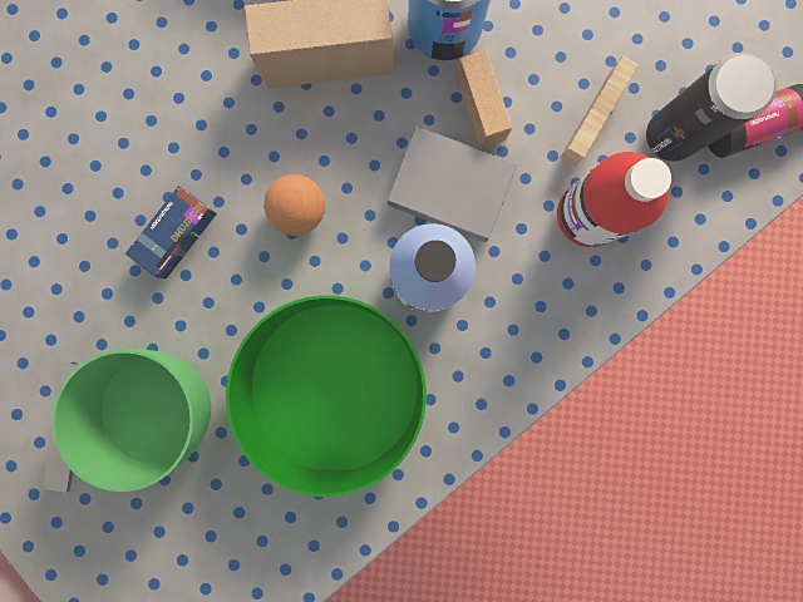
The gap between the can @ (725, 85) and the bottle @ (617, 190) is 2.1 inches.
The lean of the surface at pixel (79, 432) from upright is 4°.
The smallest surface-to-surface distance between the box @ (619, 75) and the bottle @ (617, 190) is 0.7 inches.
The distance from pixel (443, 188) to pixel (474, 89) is 3.7 inches.
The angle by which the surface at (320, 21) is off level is 0°.
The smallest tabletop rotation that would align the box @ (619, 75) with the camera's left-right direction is 59°.
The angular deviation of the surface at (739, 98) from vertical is 90°.
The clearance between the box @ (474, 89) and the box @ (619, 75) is 2.2 inches.
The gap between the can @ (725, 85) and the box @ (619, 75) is 1.6 inches.
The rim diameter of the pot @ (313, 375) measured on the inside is 6.6 inches.
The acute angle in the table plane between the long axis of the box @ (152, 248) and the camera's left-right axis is 53°.
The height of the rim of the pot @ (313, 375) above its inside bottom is 2.6 inches.
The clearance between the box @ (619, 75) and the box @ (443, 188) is 1.9 inches.
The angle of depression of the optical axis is 88°.
